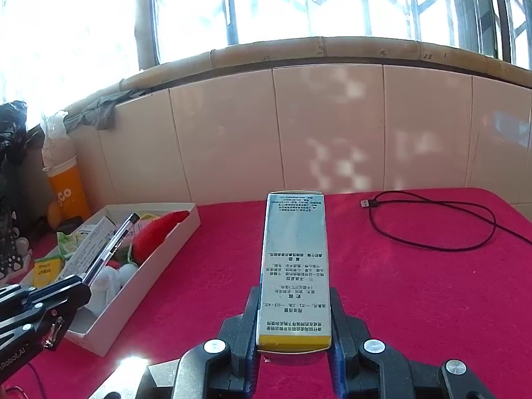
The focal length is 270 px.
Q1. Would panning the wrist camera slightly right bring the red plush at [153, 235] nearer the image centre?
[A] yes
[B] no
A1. B

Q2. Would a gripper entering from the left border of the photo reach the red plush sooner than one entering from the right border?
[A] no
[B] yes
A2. B

